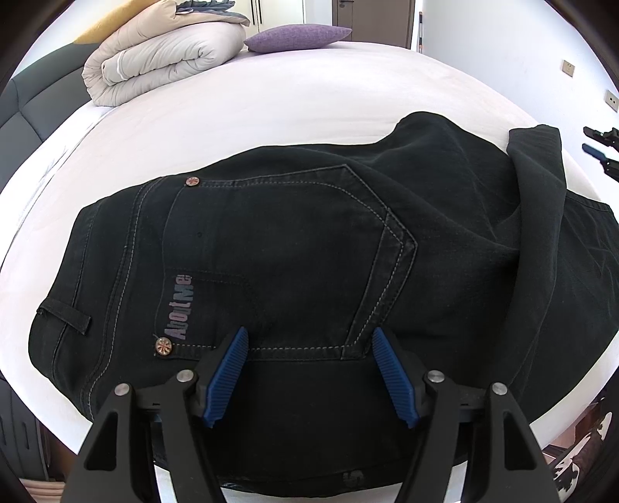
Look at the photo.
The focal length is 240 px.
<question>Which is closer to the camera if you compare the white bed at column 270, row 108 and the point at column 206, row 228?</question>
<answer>The point at column 206, row 228.</answer>
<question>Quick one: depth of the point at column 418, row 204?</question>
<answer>13.6 cm.</answer>
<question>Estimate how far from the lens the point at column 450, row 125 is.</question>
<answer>18.3 cm.</answer>
